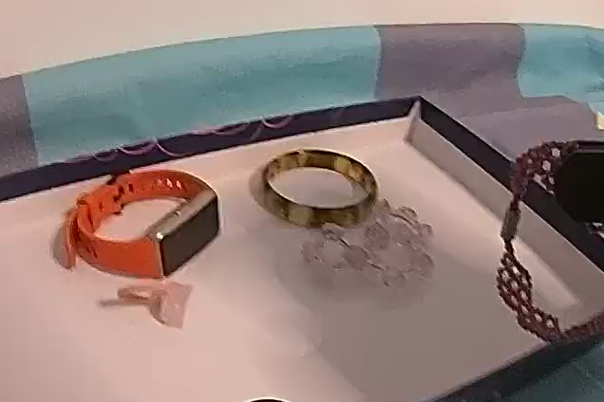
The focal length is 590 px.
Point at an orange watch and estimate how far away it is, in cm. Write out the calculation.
Location: (187, 228)
Endpoints: (64, 224), (218, 224)
Apparent size = 218 - 64 = 154 px
True size ≈ 7.0 cm
Distance from the camera = focal length * true size / apparent size = 590 * 7.0 / 154 = 26.8 cm
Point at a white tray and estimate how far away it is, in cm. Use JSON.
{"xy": [55, 395], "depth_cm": 20.3}
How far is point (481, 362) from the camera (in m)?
0.225
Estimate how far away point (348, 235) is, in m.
0.276
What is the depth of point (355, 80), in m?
0.409
